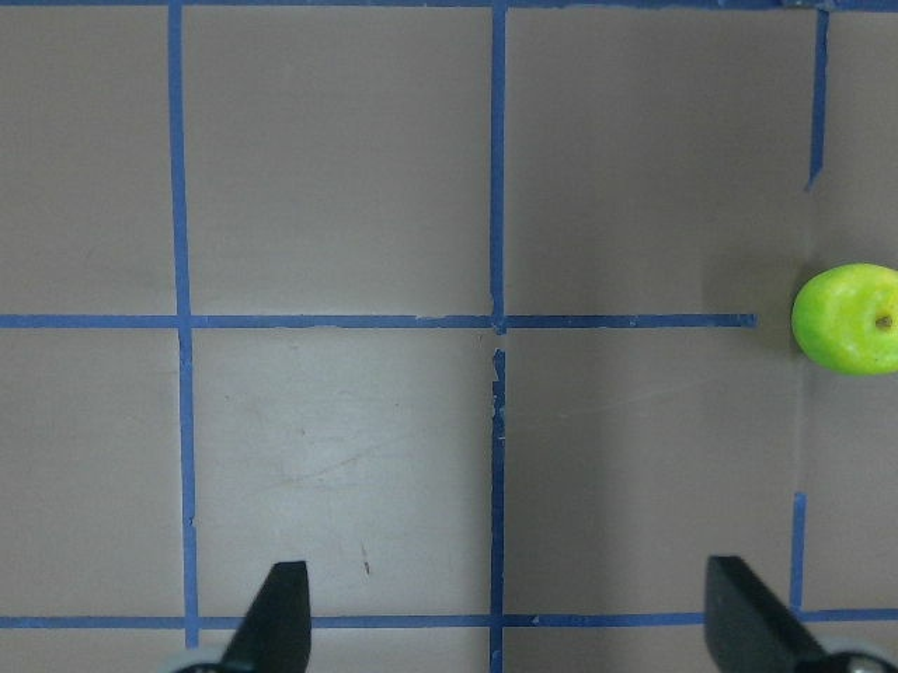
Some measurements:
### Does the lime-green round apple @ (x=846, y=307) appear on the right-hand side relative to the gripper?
yes

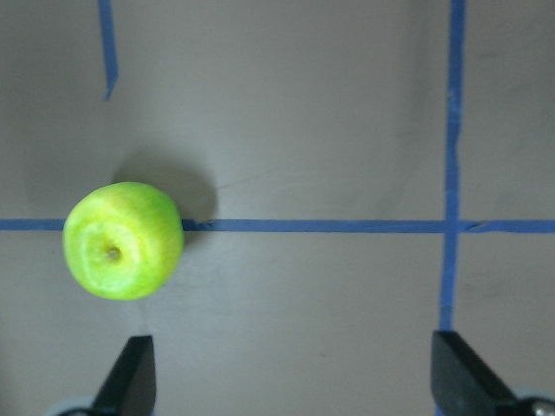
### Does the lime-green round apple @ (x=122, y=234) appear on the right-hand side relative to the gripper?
no

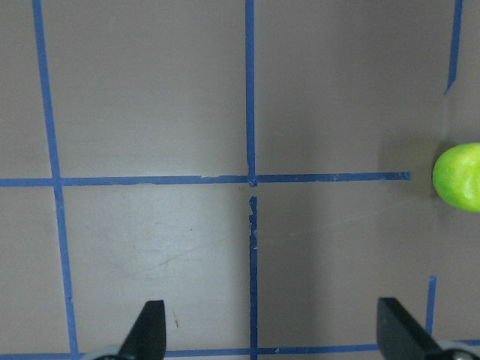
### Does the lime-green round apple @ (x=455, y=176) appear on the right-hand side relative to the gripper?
yes

